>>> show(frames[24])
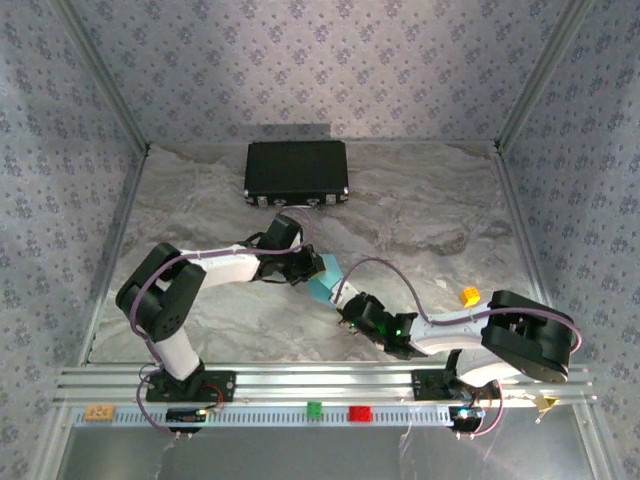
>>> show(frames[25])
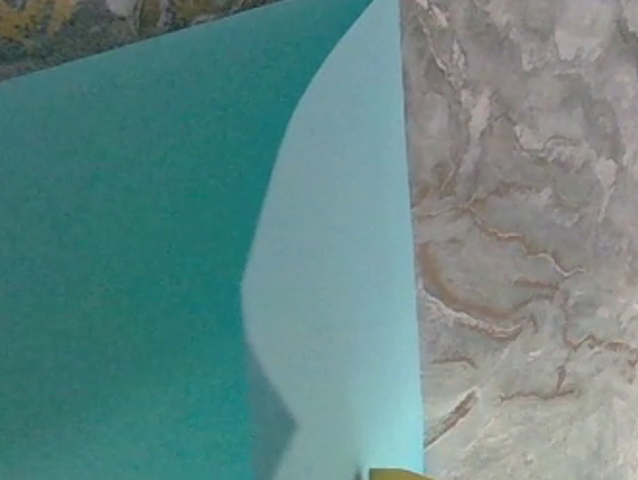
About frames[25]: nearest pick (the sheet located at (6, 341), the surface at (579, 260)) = The sheet located at (6, 341)
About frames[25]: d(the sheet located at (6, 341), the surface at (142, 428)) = 2.6 centimeters
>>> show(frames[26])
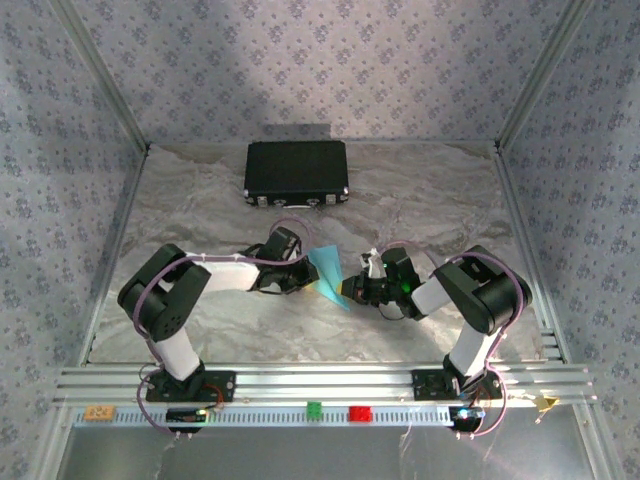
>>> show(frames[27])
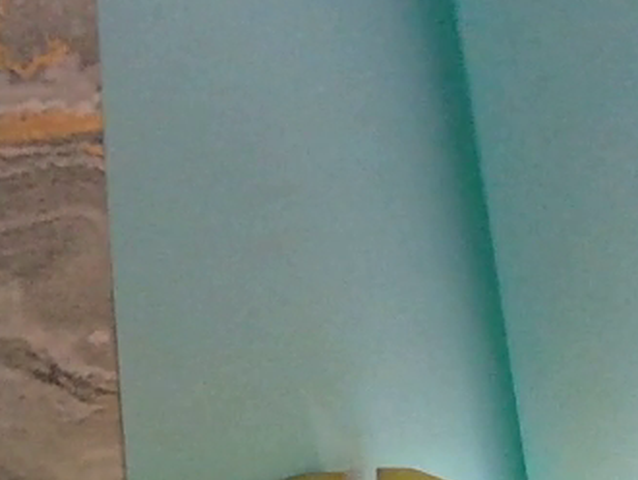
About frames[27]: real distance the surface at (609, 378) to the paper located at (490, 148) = 3.4 centimeters
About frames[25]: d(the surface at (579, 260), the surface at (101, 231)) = 13.5 centimeters
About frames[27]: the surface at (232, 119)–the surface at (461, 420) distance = 5.1 centimeters
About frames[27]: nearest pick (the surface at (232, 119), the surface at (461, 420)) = The surface at (232, 119)
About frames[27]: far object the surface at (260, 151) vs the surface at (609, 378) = The surface at (609, 378)
